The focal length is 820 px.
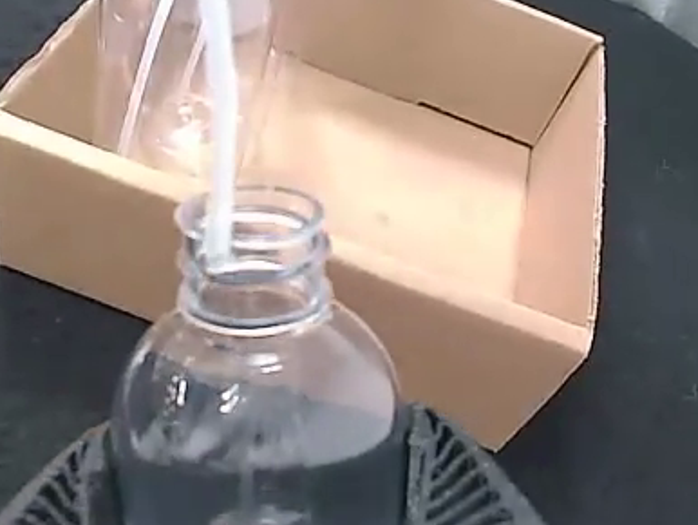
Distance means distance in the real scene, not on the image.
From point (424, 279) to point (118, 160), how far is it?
0.261 ft

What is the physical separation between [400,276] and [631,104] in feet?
0.70

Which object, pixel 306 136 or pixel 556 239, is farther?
pixel 306 136

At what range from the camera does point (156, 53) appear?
19.4cm

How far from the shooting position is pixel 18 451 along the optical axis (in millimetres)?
192

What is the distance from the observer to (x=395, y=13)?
306 millimetres

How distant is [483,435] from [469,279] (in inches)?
2.25

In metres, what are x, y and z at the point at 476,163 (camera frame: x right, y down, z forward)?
(0.047, -0.036, 0.308)

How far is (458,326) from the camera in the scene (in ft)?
0.67

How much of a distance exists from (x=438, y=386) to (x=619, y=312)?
3.58 inches

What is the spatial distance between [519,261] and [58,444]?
0.518 feet

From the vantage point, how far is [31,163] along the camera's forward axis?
19.6cm

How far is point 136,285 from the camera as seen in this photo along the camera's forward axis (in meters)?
0.22

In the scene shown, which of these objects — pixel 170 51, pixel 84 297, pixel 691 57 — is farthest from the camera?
pixel 691 57

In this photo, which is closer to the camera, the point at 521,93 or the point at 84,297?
the point at 84,297

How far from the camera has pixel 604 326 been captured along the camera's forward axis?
27.5cm

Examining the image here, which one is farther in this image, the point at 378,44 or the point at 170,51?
the point at 378,44

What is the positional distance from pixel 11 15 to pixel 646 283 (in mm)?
244

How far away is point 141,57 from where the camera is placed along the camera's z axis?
0.20m

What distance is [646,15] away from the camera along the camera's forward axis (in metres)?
0.43

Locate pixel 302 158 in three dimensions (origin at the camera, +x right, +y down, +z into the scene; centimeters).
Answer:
(-1.6, -3.6, 28.5)

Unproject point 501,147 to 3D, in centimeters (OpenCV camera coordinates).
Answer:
(5.8, -4.3, 31.8)

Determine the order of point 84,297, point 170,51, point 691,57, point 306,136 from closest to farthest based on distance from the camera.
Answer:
point 170,51 → point 84,297 → point 306,136 → point 691,57
